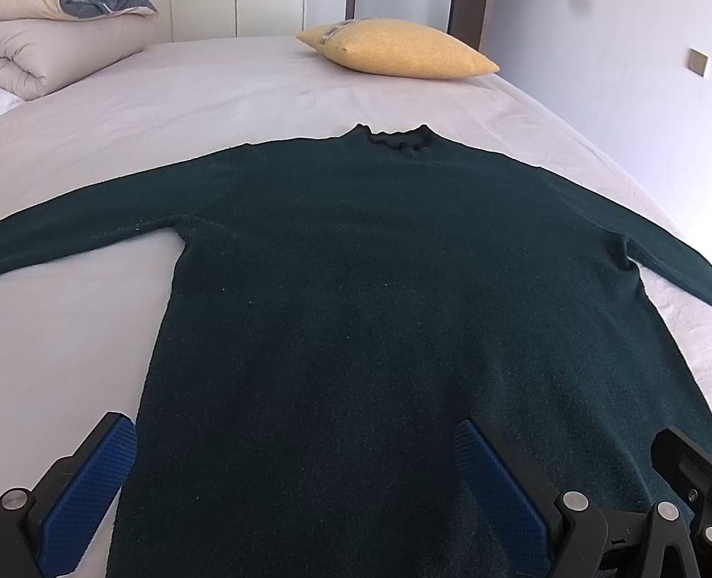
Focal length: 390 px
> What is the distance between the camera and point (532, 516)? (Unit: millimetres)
Around 69 mm.
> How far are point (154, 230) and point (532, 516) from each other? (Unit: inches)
Around 14.7 in.
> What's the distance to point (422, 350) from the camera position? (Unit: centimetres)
Around 26.7 cm.
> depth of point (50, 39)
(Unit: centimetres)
Around 63.6 cm.
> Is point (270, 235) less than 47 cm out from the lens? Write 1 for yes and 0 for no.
1
